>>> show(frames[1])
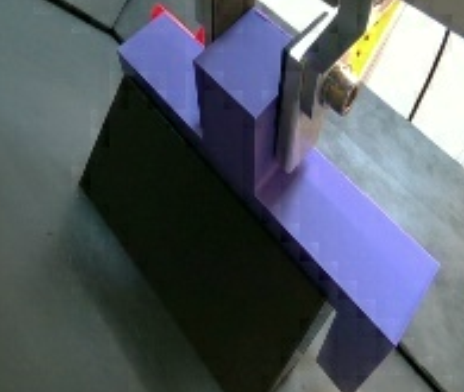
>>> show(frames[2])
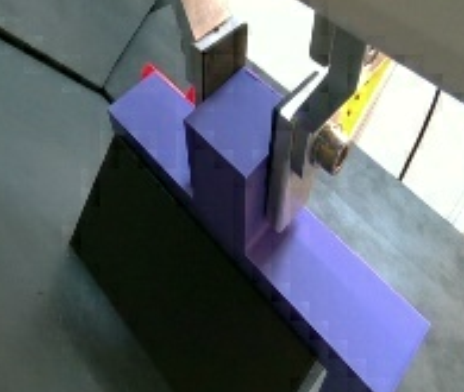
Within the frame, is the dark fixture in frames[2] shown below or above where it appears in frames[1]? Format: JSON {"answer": "below"}
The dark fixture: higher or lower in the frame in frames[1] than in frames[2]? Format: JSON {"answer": "higher"}
